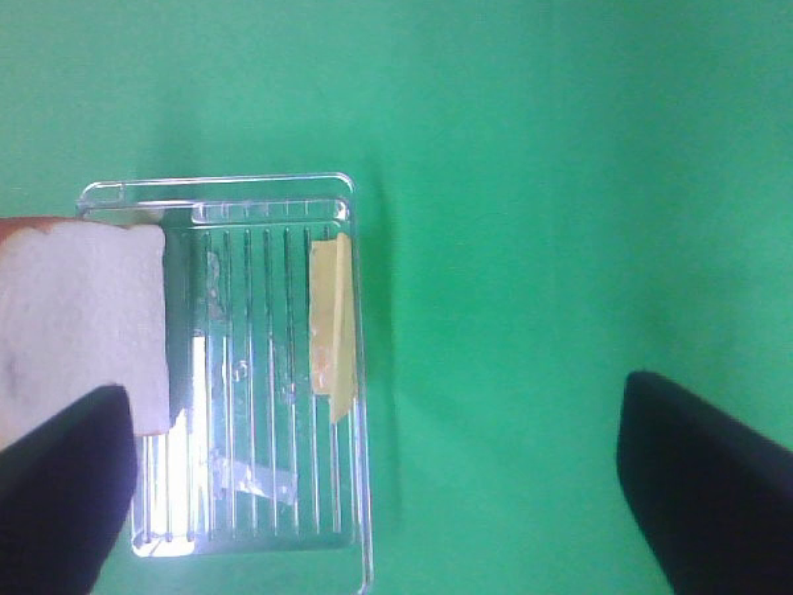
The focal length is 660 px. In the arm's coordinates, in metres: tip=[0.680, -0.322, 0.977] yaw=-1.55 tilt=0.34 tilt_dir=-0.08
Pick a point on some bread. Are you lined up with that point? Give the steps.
Bread: pixel (65, 324)
Going straight down, the gripper lands at: (344, 303)
Error right in the picture: about -0.111 m
Error up in the picture: about -0.002 m
Picture right, in the arm's axes = (cos(yaw), sin(yaw)) = (cos(-1.55), sin(-1.55)) = (0.021, -1.000)
Picture up, in the arm's axes = (-sin(yaw), cos(yaw)) = (1.000, 0.021)
Move = error right * picture right + error up * picture up = -0.111 * (0.021, -1.000) + (-0.002) * (1.000, 0.021) = (-0.004, 0.111) m
Target = tip + move = (0.680, -0.322) + (-0.004, 0.111) = (0.676, -0.211) m
Length of the move = sqrt((-0.004)^2 + 0.111^2) = 0.111 m
Lined up (within 0.02 m)? 0.111 >= 0.02, so no
